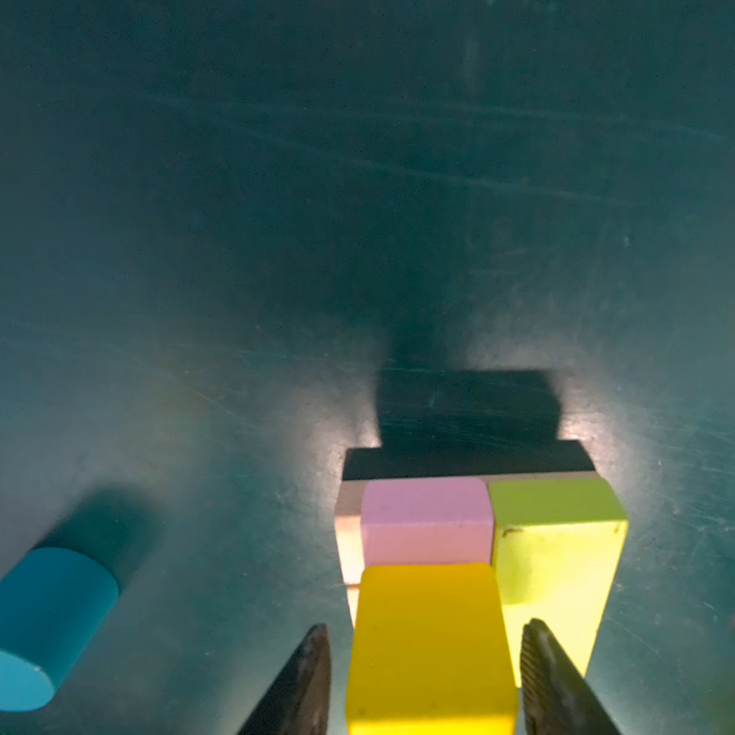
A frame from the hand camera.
<question>If the teal wooden cylinder at 2,662 and the yellow cube at 430,680 were accidentally swapped, on which side of the teal wooden cylinder at 2,662 would the yellow cube at 430,680 then be, left or right?
[1] right [2] left</question>
<answer>2</answer>
<question>In a swap of the teal wooden cylinder at 2,662 and the yellow cube at 430,680, is the yellow cube at 430,680's trip across the image toward the right or left?
[1] left [2] right</question>
<answer>1</answer>
